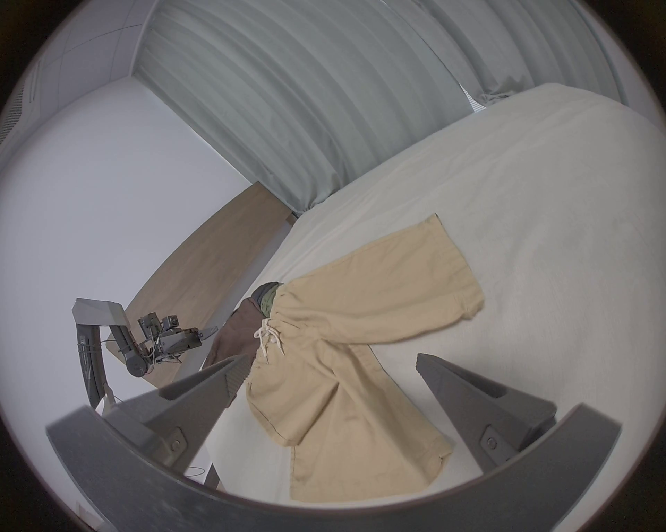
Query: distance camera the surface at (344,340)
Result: 25.1 centimeters
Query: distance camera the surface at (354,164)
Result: 107.0 centimeters
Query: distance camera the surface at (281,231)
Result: 135.4 centimeters
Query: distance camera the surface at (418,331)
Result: 18.1 centimeters
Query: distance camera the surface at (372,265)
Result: 35.8 centimeters
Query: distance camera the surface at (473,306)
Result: 15.4 centimeters
